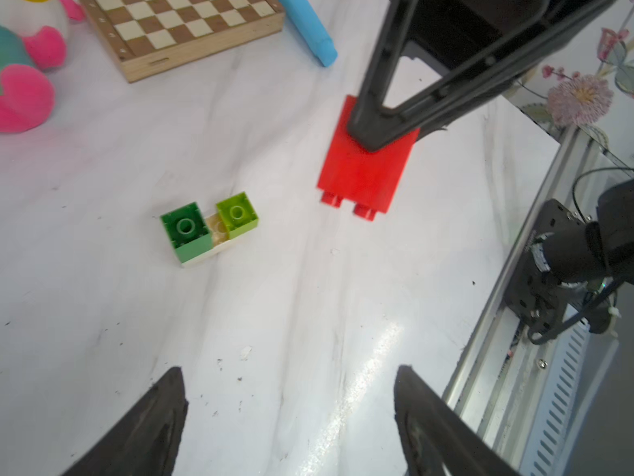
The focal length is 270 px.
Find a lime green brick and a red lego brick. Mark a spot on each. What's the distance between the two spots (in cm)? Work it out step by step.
Lime green brick: pixel (236, 211), depth: about 25.9 cm
Red lego brick: pixel (360, 174), depth: about 10.7 cm
Difference in the image plane: about 7.9 cm
Depth difference = 25.9 - 10.7 = 15.2 cm
Total distance = sqrt(difference in the image plane^2 + depth difference^2) = sqrt(7.9^2 + 15.2^2) = 17.1 cm
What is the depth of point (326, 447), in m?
0.243
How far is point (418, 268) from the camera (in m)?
0.327
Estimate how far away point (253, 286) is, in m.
0.278
